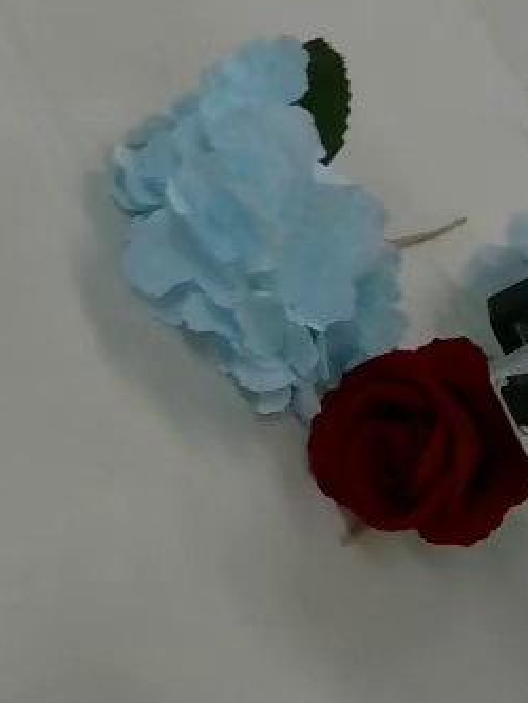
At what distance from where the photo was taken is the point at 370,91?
567mm

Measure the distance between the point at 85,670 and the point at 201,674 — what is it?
4.7 cm

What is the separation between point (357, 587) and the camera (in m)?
0.364

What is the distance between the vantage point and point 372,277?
1.112 ft

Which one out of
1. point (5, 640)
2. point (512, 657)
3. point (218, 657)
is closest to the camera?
point (5, 640)

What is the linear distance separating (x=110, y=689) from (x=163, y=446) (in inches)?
3.86

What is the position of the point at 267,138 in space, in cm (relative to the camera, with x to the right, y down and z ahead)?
(0.1, -8.6, 33.9)

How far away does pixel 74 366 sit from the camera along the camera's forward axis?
0.327m

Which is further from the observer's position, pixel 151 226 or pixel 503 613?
pixel 503 613

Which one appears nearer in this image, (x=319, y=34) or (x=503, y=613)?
(x=503, y=613)

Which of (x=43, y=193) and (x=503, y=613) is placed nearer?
(x=43, y=193)

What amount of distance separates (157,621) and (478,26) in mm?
608

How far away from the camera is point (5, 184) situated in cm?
34.8

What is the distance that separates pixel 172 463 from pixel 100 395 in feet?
0.132

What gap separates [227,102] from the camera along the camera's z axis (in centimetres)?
34.7

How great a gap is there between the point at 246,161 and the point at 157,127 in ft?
0.179

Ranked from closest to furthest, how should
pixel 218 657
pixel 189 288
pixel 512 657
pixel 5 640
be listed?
pixel 5 640
pixel 218 657
pixel 189 288
pixel 512 657

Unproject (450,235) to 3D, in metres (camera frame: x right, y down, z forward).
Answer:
(0.117, -0.073, 0.544)

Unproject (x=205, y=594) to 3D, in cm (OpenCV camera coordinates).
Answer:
(-2.3, 9.4, 31.6)

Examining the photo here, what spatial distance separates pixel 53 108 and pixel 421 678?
307 millimetres

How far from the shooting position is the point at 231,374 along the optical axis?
0.372 meters

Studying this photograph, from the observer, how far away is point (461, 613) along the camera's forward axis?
394 mm

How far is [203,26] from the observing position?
0.489 meters
